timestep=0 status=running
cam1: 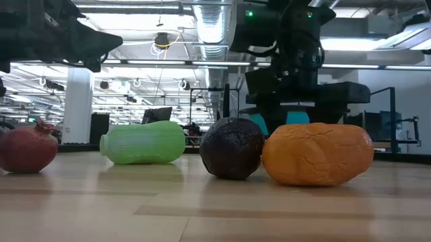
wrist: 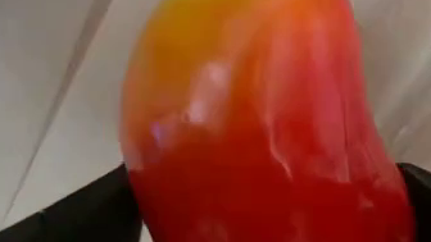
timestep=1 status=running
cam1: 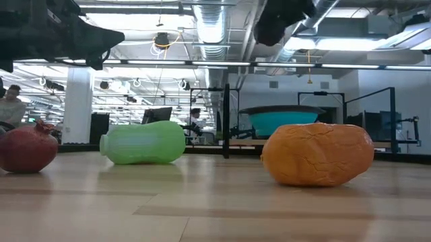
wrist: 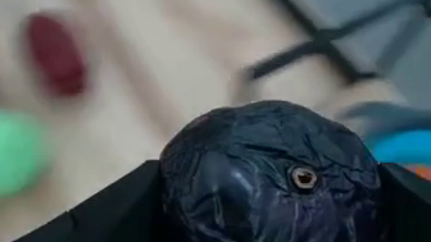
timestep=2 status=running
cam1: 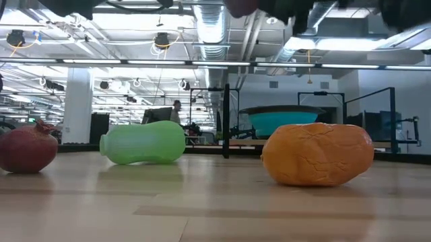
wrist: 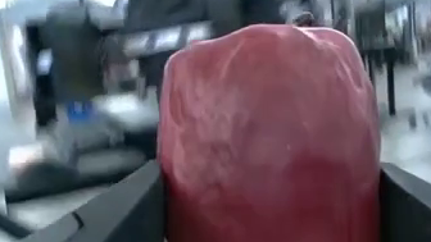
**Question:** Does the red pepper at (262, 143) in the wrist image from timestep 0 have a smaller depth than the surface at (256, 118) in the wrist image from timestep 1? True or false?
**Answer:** True

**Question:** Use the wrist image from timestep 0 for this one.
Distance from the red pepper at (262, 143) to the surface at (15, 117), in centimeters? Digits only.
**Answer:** 7.5

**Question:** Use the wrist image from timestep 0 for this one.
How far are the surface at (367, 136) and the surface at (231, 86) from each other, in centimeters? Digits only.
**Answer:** 3.1

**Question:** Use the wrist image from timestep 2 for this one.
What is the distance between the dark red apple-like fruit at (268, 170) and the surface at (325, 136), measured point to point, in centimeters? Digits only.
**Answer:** 1.5

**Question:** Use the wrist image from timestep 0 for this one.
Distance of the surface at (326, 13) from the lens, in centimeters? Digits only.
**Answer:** 7.7

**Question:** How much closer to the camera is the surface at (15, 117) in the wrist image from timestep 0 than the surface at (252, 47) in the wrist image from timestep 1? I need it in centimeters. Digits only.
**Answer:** 37.6

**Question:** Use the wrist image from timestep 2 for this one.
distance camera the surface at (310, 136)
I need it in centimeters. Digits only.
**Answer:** 9.0

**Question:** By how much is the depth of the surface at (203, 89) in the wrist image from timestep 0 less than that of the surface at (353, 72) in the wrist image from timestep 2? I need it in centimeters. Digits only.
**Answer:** 2.1

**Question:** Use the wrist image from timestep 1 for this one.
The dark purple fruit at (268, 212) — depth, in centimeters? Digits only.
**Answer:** 8.4

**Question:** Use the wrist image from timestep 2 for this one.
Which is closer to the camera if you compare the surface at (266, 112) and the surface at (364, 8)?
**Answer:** surface at (266, 112)

